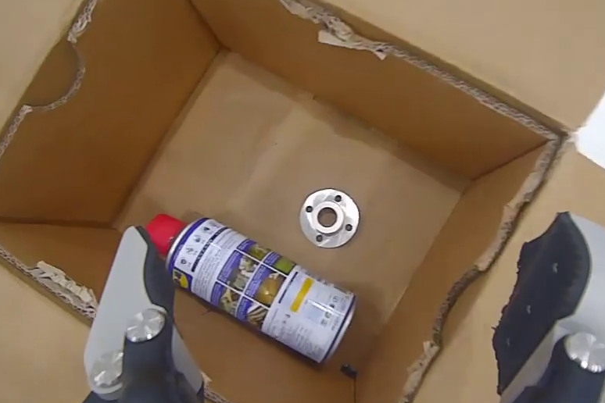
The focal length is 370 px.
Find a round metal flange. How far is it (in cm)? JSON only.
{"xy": [329, 218], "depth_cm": 35.9}
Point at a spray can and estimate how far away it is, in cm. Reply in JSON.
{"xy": [262, 287], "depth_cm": 29.5}
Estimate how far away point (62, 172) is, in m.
0.276
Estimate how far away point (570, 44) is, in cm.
19.8
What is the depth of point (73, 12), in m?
0.225
